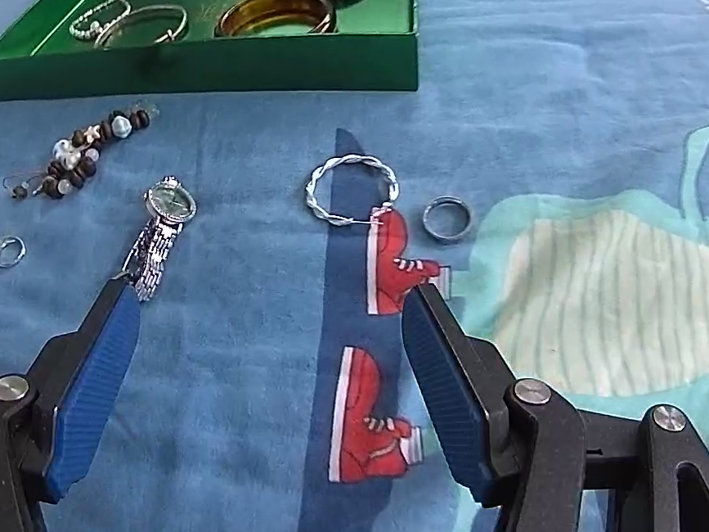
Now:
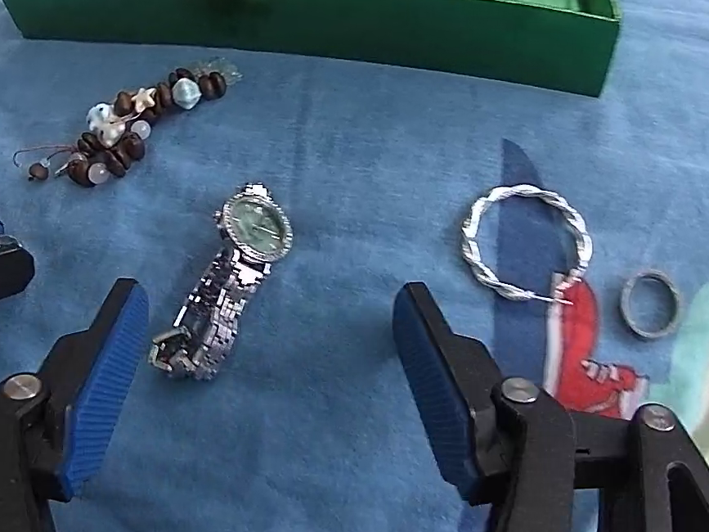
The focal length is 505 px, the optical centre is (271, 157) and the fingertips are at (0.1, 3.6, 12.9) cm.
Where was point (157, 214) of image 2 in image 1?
[107, 208]
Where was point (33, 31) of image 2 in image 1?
[4, 94]
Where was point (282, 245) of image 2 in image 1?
[189, 212]
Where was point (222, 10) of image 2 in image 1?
[144, 66]
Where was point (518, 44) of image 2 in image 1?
[350, 64]
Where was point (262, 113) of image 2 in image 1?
[174, 134]
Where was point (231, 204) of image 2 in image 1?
[154, 189]
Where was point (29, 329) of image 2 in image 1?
[23, 298]
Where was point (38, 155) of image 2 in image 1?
[18, 180]
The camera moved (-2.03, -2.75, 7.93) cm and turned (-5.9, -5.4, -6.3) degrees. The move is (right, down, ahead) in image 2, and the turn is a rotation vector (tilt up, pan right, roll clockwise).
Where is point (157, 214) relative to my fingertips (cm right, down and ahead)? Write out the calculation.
Match in image 1: (107, 208)
Lens distortion: small
With the camera's turn undone = (107, 208) rotated by (5.9, 5.4, 6.3) degrees = (157, 140)
Shift in y = 140 - 214 = -74 px
Pixels from centre = 140 - 157 = -17 px
Depth = (focal length * move down - pixels from centre * move ahead) / shift = (505 * (-2.75) - (-17) * 7.93) / (-74) = (-1388.75 - (-134.81)) / (-74) = -1253.94 / (-74) = 16.9 cm
Right of the camera = (x - centre x) * depth / focal length = (157 - 271) * 16.9 / 505 = -3.8 cm
Down from the camera = (y - centre y) * depth / focal length = (214 - 157) * 16.9 / 505 = 1.9 cm
From the fingertips = (right, down, depth) - fingertips = (-3.8, 1.9, 16.9) - (0.1, 3.6, 12.9) = (-3.9, -1.7, 4.0) cm
Between the fingers? no
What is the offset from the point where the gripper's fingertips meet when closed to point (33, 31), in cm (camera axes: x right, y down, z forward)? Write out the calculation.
Match in image 1: (4, 94)
Lens distortion: too large to triangulate
Depth by eye: about 25.8 cm
Right of the camera: about -13.5 cm
Down from the camera: about -7.1 cm
From the fingertips = (right, down, depth) - fingertips = (-13.5, -7.1, 25.8) - (0.1, 3.6, 12.9) = (-13.6, -10.7, 12.9) cm
Between the fingers? no
